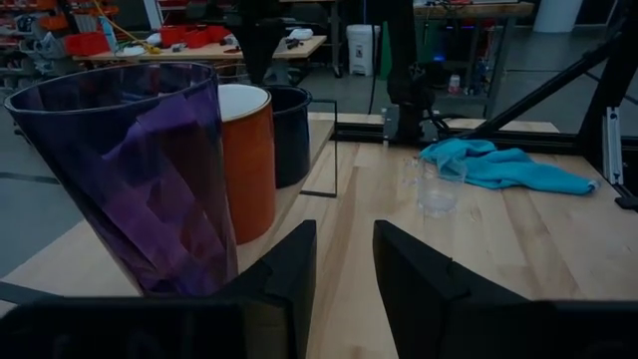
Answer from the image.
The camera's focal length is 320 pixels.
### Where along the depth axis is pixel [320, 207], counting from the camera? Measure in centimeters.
approximately 58.5 centimeters

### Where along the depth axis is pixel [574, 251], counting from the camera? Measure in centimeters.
approximately 47.0 centimeters

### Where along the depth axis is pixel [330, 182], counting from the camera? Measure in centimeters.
approximately 65.7 centimeters

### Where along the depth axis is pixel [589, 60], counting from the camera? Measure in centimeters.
approximately 62.3 centimeters

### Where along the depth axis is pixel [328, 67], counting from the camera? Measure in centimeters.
approximately 447.1 centimeters

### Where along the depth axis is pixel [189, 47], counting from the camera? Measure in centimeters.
approximately 255.6 centimeters

